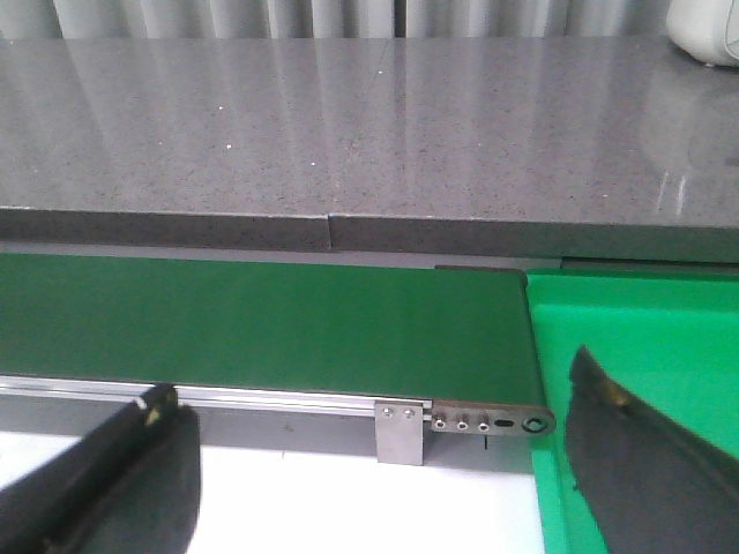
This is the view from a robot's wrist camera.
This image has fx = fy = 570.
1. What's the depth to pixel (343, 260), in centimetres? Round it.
57
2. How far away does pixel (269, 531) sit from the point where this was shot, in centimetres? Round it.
39
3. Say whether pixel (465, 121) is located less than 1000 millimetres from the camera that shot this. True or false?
true
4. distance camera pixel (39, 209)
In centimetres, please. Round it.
57
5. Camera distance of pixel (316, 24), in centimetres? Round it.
107
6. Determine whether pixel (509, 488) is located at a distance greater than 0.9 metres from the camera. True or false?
false
